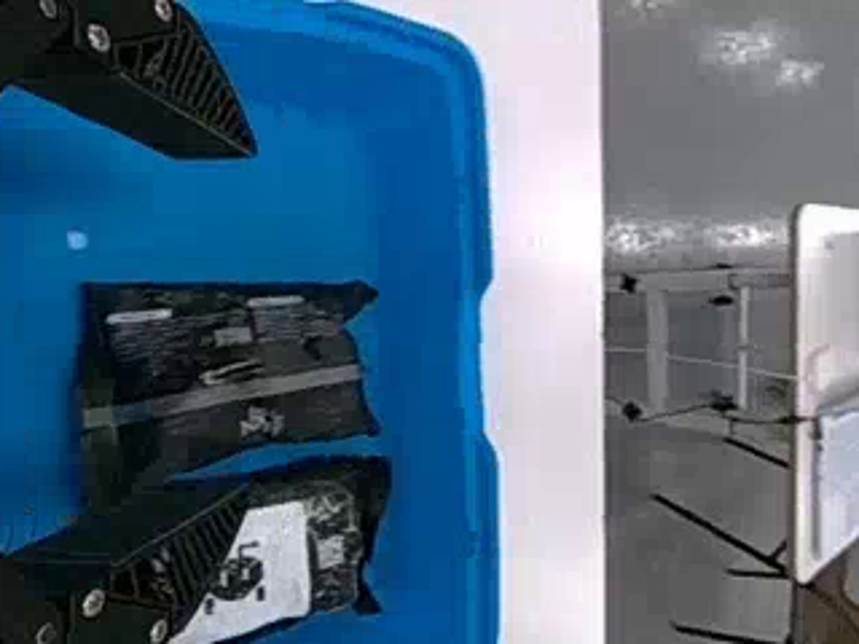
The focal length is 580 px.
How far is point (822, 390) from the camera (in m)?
0.899
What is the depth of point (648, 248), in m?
1.849
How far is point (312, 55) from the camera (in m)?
0.251
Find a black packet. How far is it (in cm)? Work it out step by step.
Pixel: (221, 366)
Endpoints: (81, 397), (363, 394)
Size in pixels = √((363 − 81)² + (397 − 394)²) = 282 px
Real size ≈ 12.5 cm
Distance = focal length × real size / size in pixels = 580 × 12.5 / 282 = 25.7 cm
